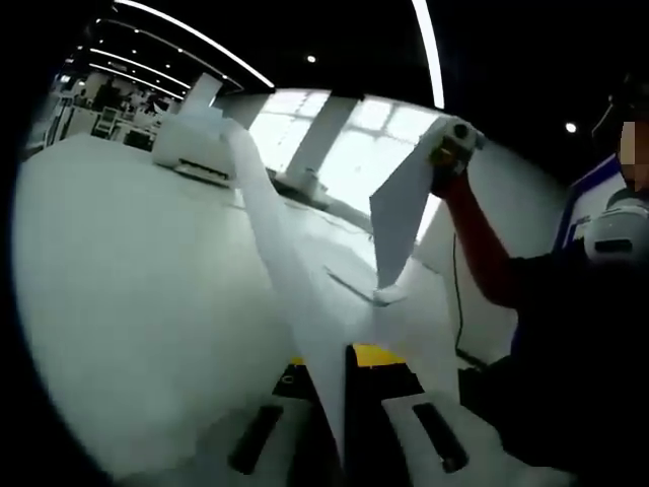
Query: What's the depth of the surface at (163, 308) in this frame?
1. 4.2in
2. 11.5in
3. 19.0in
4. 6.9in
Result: 1
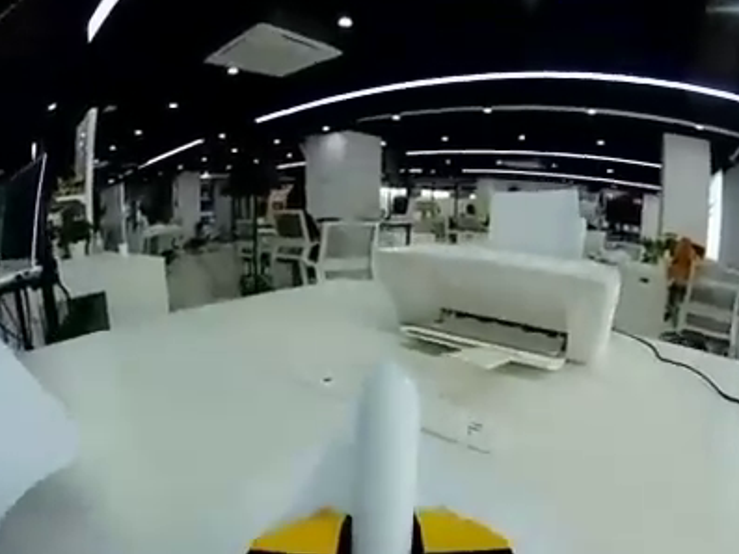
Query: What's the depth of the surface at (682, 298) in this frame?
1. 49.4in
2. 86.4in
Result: 2
